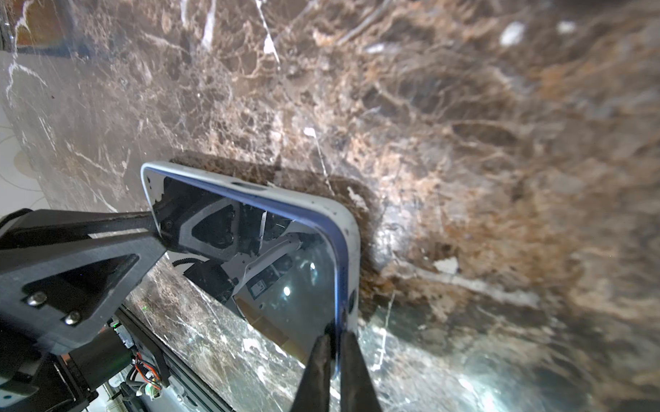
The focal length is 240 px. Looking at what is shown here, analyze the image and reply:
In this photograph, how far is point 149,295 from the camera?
284mm

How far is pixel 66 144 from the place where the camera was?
0.27 m

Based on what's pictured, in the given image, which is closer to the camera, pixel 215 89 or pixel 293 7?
pixel 293 7

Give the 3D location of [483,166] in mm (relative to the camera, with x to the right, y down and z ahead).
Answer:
(40, -10, 63)

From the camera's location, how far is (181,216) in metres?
0.14

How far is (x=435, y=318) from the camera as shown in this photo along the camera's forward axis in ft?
0.28

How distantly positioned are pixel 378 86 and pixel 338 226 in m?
0.04

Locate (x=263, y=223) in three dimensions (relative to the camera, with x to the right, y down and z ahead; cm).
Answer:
(-2.9, 0.7, 10.7)

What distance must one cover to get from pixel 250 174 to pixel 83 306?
0.469ft

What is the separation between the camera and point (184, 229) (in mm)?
147

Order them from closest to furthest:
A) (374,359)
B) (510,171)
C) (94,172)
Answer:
(510,171) < (374,359) < (94,172)

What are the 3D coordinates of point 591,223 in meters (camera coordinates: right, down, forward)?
(0.060, 0.004, 0.054)

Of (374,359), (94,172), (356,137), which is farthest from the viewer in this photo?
(94,172)

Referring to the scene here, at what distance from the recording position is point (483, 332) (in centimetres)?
7.6

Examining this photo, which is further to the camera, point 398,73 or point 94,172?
point 94,172

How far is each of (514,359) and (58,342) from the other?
235 millimetres

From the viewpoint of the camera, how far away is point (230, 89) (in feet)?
0.35

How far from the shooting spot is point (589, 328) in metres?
0.06

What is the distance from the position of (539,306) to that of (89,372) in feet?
1.62

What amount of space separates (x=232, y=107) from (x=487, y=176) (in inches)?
3.99

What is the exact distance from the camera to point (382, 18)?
65 mm

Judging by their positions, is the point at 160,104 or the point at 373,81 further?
the point at 160,104

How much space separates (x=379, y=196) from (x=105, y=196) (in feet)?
0.98
